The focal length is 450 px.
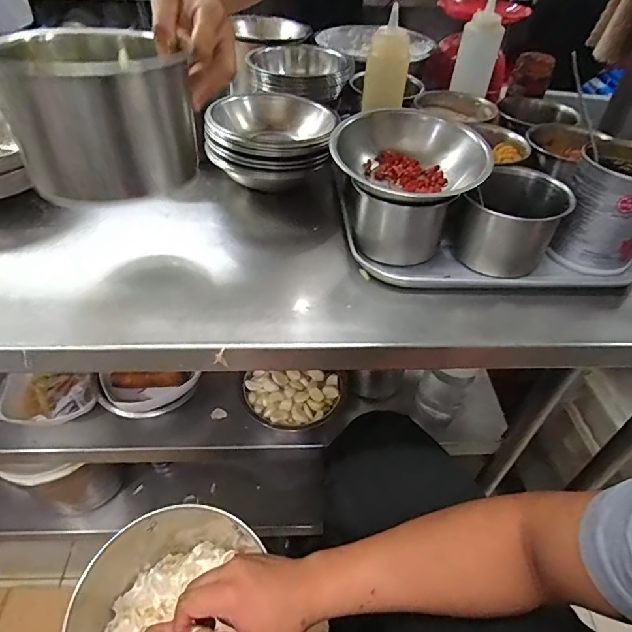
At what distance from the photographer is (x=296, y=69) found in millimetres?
759

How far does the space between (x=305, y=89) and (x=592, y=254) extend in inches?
19.01

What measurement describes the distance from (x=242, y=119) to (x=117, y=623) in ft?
2.291

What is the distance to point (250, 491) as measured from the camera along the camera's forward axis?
100.1 centimetres

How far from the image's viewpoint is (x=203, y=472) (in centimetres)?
99.3

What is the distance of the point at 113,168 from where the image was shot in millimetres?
406

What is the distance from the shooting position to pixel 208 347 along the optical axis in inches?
16.74

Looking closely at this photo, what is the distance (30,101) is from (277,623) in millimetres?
517

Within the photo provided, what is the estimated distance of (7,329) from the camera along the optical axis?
449 millimetres

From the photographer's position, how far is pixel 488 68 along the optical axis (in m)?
0.682

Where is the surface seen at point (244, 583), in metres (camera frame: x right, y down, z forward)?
(-0.070, 0.263, 0.438)

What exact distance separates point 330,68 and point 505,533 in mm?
717

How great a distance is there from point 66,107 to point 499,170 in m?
0.453

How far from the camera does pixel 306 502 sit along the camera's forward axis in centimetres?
99.3

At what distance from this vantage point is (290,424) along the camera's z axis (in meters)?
0.677

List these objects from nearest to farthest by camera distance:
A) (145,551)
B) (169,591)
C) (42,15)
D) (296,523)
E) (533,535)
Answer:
(533,535)
(169,591)
(145,551)
(296,523)
(42,15)

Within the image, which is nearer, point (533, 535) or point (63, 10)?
point (533, 535)

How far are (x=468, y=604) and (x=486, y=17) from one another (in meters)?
0.737

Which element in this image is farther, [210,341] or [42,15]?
[42,15]

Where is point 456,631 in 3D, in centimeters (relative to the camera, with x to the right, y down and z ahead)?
(14.3, 31.9, 45.1)

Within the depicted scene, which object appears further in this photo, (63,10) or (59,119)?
(63,10)

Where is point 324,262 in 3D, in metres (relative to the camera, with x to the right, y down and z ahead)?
(0.010, -0.063, 0.522)

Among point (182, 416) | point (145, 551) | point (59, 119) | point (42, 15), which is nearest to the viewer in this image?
point (59, 119)
